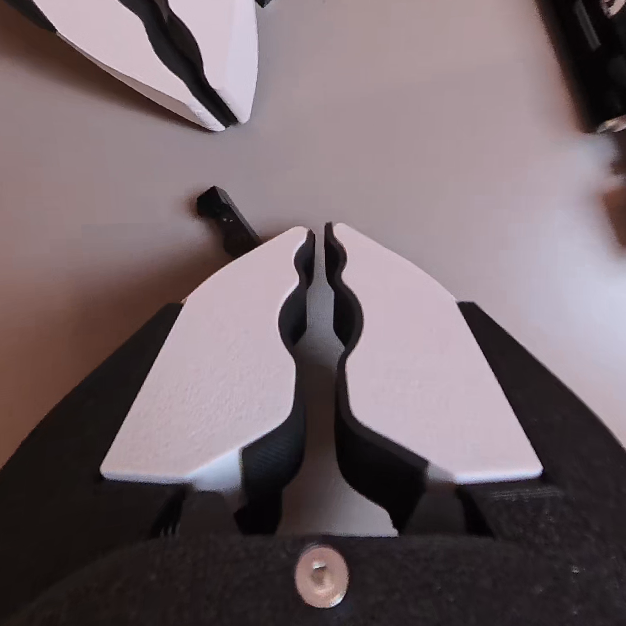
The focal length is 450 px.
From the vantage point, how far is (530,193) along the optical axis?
147 mm

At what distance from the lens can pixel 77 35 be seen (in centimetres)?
12.4

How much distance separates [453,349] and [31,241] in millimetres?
170

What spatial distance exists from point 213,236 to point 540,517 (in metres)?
0.14

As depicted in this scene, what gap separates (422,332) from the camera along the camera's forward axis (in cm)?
8.9

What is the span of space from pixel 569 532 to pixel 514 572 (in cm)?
1.2

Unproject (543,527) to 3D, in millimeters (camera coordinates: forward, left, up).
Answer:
(61, -30, -27)

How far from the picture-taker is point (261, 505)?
171mm

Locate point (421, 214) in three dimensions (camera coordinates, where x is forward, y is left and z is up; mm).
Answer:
(154, -38, 35)

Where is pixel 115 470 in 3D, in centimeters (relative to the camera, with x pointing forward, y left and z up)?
(6.8, 2.8, -2.2)

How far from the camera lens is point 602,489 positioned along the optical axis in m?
0.06

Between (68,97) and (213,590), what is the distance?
0.18 meters

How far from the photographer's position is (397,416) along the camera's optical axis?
7.4cm

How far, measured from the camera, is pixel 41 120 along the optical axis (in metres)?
0.17

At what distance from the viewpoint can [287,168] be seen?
0.523ft

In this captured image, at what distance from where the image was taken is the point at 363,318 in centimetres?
9.2
